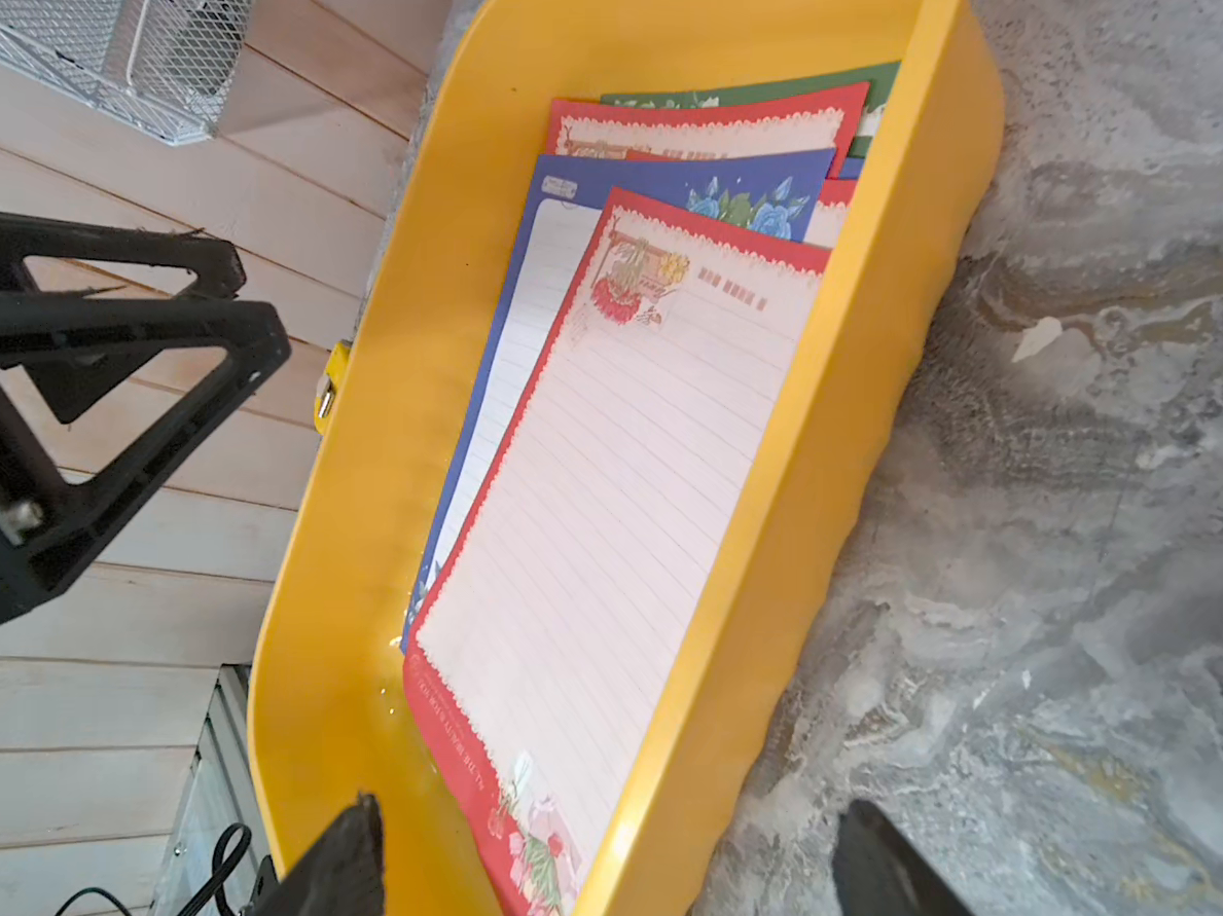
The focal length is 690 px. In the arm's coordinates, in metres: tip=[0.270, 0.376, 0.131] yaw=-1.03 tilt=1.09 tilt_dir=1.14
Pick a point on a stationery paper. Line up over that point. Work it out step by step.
Stationery paper: pixel (572, 582)
Spot straight below the gripper: (961, 798)
Gap right in the image ~ -0.137 m
Gap up in the image ~ 0.065 m
Image right, in the arm's axes = (cos(yaw), sin(yaw)) = (cos(-1.03), sin(-1.03)) = (0.515, -0.857)
Image up, in the arm's axes = (-sin(yaw), cos(yaw)) = (0.857, 0.515)
Move = gap right * image right + gap up * image up = -0.137 * (0.515, -0.857) + 0.065 * (0.857, 0.515) = (-0.015, 0.151) m
Target = tip + move = (0.270, 0.376) + (-0.015, 0.151) = (0.255, 0.527) m
Distance to move = sqrt((-0.015)**2 + 0.151**2) = 0.152 m
Already lined up (within 0.02 m)? 0.152 >= 0.02, so no
